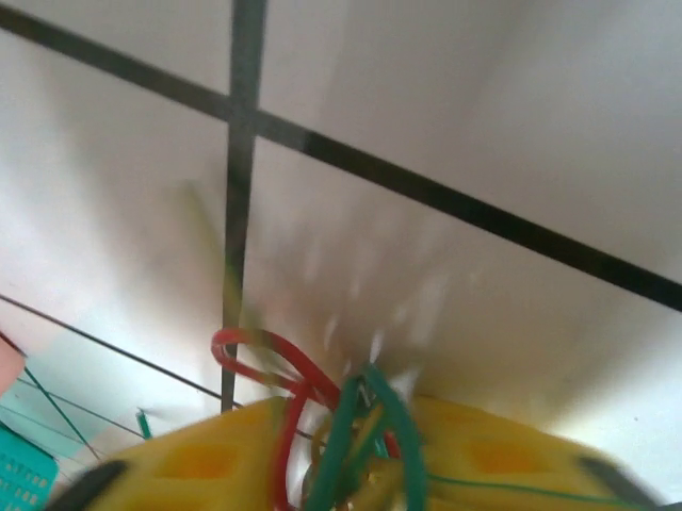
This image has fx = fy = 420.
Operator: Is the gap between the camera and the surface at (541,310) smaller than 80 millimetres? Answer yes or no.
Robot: Yes
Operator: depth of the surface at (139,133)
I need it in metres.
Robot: 0.063 metres
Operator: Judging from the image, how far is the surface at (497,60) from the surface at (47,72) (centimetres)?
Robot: 6.1 centimetres
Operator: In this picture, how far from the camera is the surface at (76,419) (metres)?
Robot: 0.234 metres
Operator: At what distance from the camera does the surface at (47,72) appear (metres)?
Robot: 0.060 metres
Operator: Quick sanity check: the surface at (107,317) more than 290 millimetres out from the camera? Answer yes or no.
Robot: No
